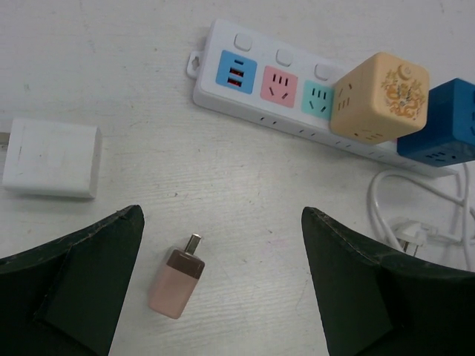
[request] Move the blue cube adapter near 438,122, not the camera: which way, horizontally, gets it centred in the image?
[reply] left
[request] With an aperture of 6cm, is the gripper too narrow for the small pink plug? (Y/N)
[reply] N
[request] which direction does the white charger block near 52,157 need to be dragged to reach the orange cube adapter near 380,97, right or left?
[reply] right
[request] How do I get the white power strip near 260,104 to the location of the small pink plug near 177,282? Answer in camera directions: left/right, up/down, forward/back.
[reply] 6.4cm to the left, 14.1cm down, 5.3cm back
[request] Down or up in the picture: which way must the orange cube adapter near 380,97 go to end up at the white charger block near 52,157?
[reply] down
